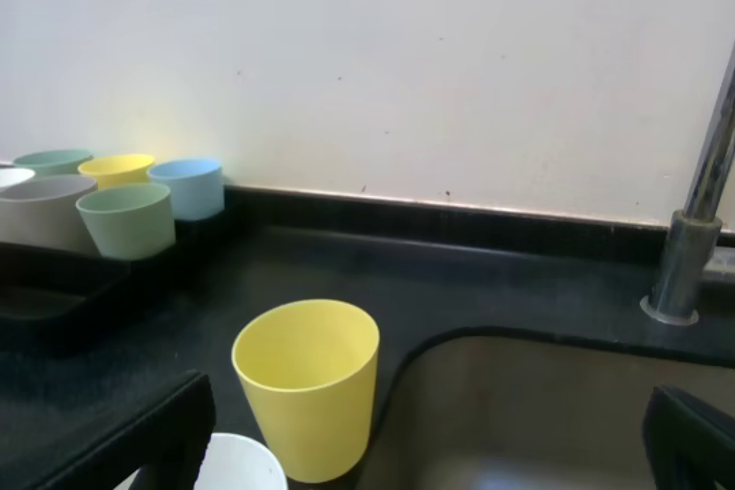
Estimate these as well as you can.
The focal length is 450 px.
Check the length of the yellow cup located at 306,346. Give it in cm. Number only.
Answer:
10.0
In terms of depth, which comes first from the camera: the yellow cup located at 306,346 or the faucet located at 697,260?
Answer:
yellow cup
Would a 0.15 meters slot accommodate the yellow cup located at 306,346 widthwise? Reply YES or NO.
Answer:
YES
